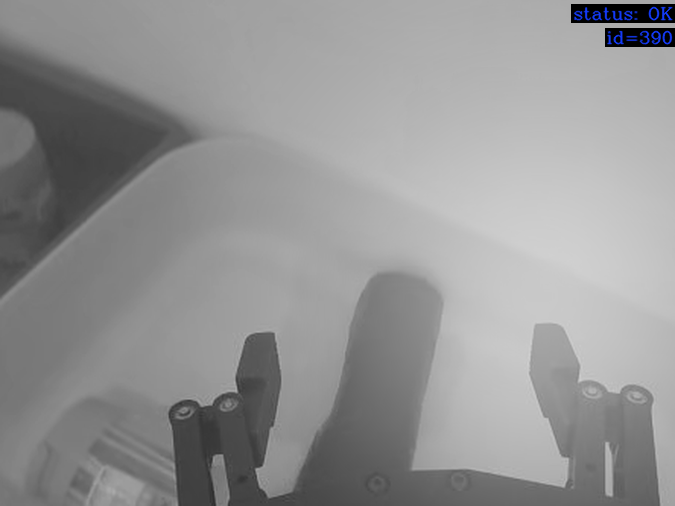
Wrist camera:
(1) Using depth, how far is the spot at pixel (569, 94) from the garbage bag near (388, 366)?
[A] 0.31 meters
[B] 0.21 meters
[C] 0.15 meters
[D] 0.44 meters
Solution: [C] 0.15 meters
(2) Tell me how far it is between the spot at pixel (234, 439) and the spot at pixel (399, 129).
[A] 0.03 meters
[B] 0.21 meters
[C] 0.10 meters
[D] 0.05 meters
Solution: [B] 0.21 meters
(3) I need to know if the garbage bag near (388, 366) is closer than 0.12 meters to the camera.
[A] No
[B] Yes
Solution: [A] No
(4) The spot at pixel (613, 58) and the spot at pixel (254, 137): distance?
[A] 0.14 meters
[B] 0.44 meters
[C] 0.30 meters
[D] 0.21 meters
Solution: [D] 0.21 meters
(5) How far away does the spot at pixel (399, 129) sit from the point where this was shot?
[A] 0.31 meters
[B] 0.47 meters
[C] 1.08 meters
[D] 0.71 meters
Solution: [A] 0.31 meters
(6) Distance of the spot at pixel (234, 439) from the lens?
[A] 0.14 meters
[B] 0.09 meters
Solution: [A] 0.14 meters
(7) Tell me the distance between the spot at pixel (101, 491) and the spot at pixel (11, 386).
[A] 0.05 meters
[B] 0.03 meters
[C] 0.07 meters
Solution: [C] 0.07 meters
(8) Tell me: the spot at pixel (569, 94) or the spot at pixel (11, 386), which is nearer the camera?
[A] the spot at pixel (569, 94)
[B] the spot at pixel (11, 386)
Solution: [A] the spot at pixel (569, 94)
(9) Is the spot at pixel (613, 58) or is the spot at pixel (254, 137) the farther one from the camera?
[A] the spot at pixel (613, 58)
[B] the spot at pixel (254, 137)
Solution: [B] the spot at pixel (254, 137)
